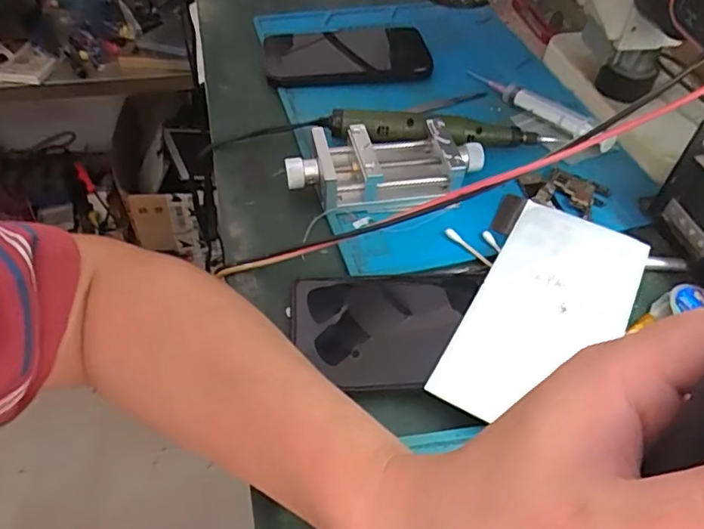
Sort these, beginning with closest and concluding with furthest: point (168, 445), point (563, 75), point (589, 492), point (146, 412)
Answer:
1. point (589, 492)
2. point (146, 412)
3. point (563, 75)
4. point (168, 445)

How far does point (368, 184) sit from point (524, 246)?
4.27 inches

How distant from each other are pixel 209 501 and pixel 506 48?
2.800ft

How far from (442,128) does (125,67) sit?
0.695 meters

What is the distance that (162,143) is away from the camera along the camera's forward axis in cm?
124.2

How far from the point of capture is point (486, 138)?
43.6 cm

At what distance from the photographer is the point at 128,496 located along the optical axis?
1.000 meters

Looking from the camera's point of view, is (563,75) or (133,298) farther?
(563,75)

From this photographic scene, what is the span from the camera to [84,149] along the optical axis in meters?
1.490

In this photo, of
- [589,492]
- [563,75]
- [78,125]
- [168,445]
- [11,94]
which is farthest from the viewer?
[78,125]

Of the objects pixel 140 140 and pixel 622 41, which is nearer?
pixel 622 41

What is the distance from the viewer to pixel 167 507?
98.9 centimetres

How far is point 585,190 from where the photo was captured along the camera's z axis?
41.2 cm

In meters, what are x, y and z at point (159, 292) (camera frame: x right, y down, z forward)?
(-0.093, 0.014, 0.277)

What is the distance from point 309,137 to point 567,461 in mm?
342

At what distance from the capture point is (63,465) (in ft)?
3.353

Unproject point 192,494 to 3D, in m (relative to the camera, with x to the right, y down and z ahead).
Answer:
(-0.278, 0.402, 0.999)

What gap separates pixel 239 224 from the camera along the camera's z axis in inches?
15.13

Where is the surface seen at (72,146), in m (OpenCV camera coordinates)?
(-0.721, -0.305, 1.474)

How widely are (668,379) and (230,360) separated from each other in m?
0.164

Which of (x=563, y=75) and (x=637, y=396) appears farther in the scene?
(x=563, y=75)

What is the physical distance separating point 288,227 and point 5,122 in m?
1.300

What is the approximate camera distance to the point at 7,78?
0.867 metres
